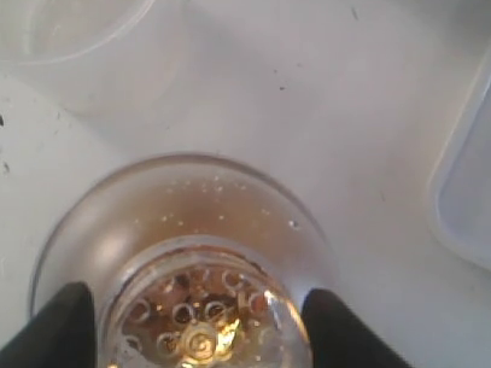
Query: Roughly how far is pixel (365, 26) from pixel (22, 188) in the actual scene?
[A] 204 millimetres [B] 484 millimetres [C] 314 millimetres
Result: [A] 204 millimetres
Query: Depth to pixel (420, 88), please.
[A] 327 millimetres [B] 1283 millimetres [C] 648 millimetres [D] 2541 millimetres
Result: [A] 327 millimetres
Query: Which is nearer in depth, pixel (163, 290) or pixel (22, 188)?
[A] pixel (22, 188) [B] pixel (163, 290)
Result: [B] pixel (163, 290)
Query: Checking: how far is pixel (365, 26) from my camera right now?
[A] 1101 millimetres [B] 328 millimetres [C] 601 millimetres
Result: [B] 328 millimetres
